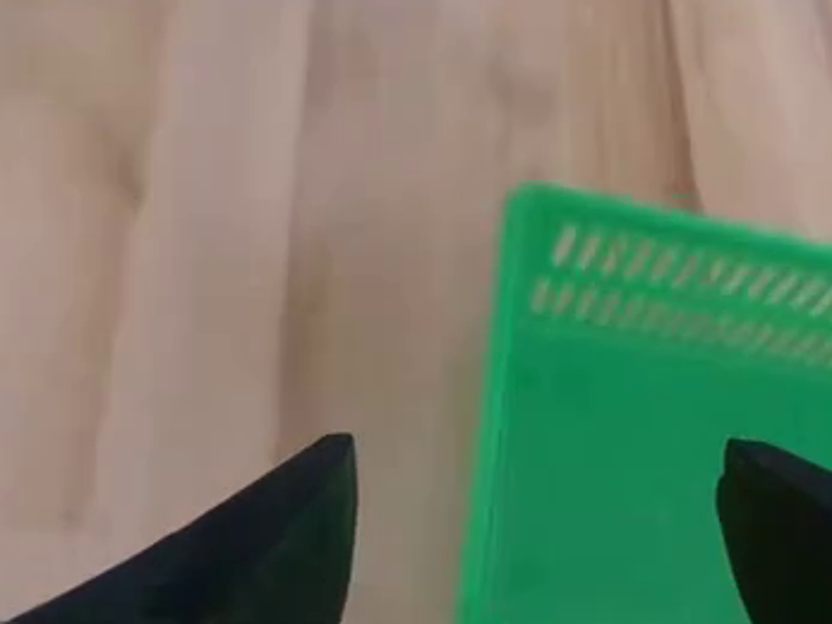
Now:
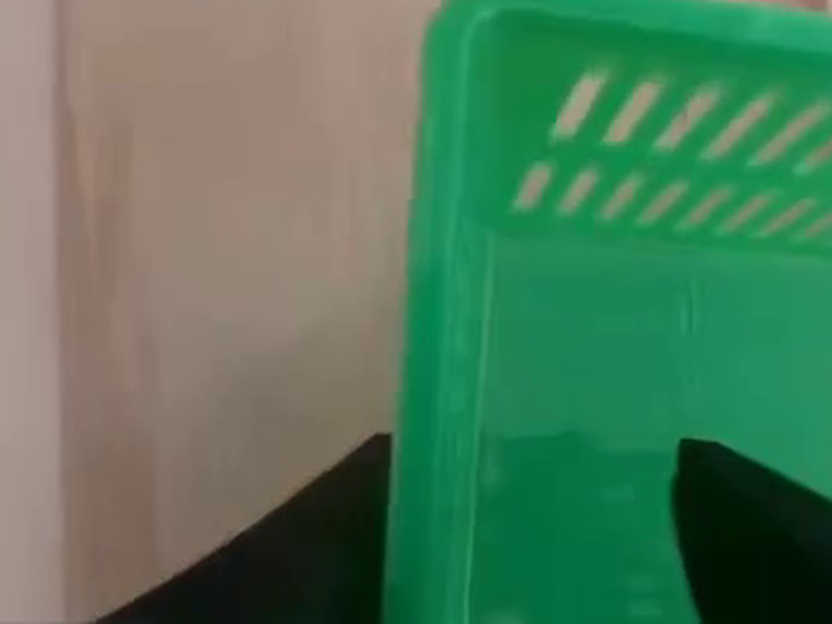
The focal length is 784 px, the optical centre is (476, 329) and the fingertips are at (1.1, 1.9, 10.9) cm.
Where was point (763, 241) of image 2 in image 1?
[672, 334]
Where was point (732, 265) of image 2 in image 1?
[654, 347]
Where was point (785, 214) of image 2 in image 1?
[687, 319]
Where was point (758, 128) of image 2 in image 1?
[672, 268]
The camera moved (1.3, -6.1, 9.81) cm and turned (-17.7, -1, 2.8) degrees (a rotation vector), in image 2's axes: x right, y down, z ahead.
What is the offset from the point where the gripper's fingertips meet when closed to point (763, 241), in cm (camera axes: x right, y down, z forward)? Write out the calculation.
In image 1: (672, 334)
Lens distortion: small
With the camera's turn undone = (672, 334) rotated by (17.7, 1, -2.8) degrees = (691, 73)
Parallax in y = 73 − 241 = -168 px
Pixels from centre = 73 − 329 = -256 px
Depth = (focal length × move down − pixels from centre × move ahead) / parallax = (784 × (-6.1) − (-256) × 9.81) / (-168) = (-4782.4 − (-2511.36)) / (-168) = -2271.04 / (-168) = 13.5 cm
Right of the camera = (x − centre x) × depth / focal length = (763 − 476) × 13.5 / 784 = 4.9 cm
Down from the camera = (y − centre y) × depth / focal length = (241 − 329) × 13.5 / 784 = -1.5 cm
From the fingertips = (right, down, depth) − fingertips = (4.9, -1.5, 13.5) − (1.1, 1.9, 10.9) = (3.8, -3.4, 2.6) cm
Between the fingers? no
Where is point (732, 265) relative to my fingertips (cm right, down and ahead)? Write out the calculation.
In image 1: (654, 347)
Lens distortion: small
With the camera's turn undone = (654, 347) rotated by (17.7, 1, -2.8) degrees = (671, 88)
Parallax in y = 88 − 265 = -177 px
Pixels from centre = 88 − 329 = -241 px
Depth = (focal length × move down − pixels from centre × move ahead) / parallax = (784 × (-6.1) − (-241) × 9.81) / (-177) = (-4782.4 − (-2364.21)) / (-177) = -2418.19 / (-177) = 13.7 cm
Right of the camera = (x − centre x) × depth / focal length = (732 − 476) × 13.7 / 784 = 4.5 cm
Down from the camera = (y − centre y) × depth / focal length = (265 − 329) × 13.7 / 784 = -1.1 cm
From the fingertips = (right, down, depth) − fingertips = (4.5, -1.1, 13.7) − (1.1, 1.9, 10.9) = (3.4, -3.0, 2.8) cm
Between the fingers? no
